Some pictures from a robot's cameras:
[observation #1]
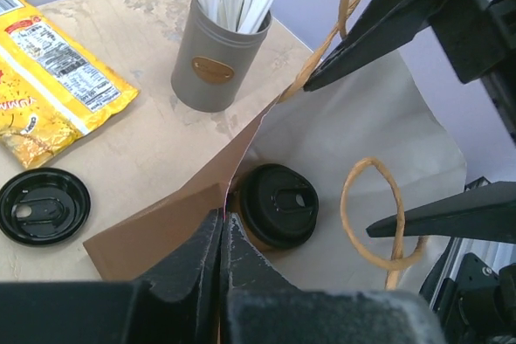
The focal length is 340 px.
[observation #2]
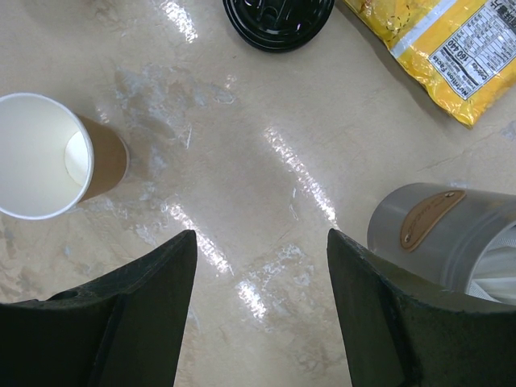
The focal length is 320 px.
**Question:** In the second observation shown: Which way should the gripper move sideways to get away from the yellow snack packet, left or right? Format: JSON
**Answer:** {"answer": "left"}

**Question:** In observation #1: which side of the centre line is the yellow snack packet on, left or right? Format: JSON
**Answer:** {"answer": "left"}

